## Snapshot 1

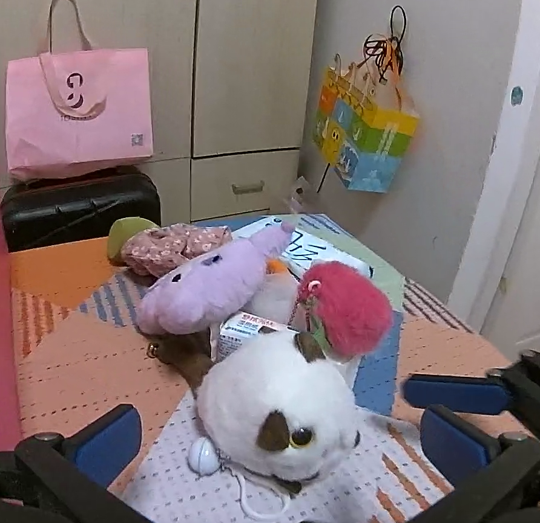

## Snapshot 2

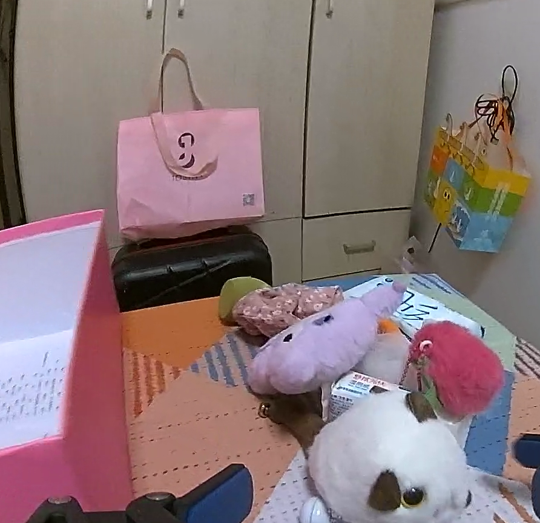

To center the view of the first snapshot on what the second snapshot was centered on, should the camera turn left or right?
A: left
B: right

A

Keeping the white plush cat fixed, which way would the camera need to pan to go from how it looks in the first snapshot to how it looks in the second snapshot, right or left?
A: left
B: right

A

